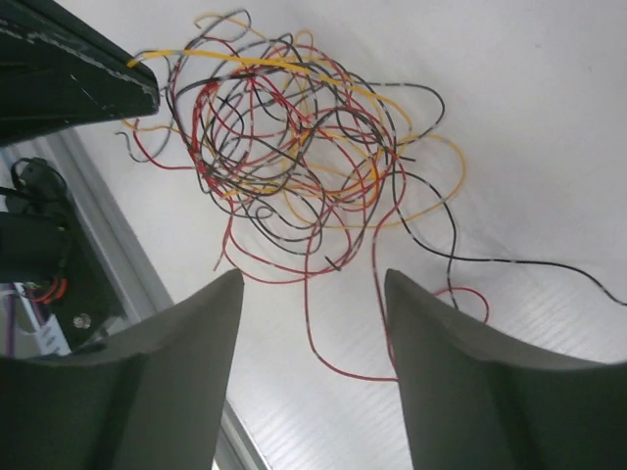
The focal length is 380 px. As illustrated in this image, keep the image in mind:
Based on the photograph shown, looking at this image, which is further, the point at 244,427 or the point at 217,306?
the point at 244,427

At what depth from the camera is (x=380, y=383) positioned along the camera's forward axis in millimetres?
239

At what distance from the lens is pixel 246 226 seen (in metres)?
0.28

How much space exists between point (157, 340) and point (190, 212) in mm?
242

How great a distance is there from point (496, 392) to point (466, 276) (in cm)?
17.3

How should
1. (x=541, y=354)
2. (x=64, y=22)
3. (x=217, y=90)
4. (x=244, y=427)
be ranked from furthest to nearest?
(x=217, y=90) > (x=244, y=427) > (x=64, y=22) > (x=541, y=354)

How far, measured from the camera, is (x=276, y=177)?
0.28 metres

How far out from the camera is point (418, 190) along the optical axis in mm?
237

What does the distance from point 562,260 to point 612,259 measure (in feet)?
0.07

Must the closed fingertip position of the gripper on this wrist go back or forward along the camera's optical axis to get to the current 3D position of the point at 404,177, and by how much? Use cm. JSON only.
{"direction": "forward", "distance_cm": 9.2}

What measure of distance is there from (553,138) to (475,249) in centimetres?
7.4

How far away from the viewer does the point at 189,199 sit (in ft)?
1.01

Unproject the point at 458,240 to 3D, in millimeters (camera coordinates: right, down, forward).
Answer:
(85, 2, 226)

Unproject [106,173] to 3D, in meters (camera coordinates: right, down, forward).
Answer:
(-0.196, -0.060, 0.352)

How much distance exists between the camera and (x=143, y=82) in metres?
0.13

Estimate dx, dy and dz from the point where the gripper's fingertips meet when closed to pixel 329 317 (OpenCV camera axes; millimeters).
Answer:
(10, 36, 106)

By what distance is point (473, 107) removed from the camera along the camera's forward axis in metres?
0.23

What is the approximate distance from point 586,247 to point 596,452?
193mm

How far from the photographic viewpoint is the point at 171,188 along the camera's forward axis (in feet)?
1.04

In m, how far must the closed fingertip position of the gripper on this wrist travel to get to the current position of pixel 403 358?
0.04

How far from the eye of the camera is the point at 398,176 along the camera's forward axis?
243mm

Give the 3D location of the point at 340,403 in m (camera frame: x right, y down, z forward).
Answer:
(0.016, 0.109, 0.249)

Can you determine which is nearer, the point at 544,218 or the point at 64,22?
the point at 64,22

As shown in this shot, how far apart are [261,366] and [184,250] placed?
0.11m

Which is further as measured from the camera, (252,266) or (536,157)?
(252,266)

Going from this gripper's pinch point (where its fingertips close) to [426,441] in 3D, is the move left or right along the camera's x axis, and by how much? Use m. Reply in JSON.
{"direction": "right", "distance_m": 0.030}

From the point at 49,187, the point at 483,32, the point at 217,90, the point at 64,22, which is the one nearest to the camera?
the point at 64,22
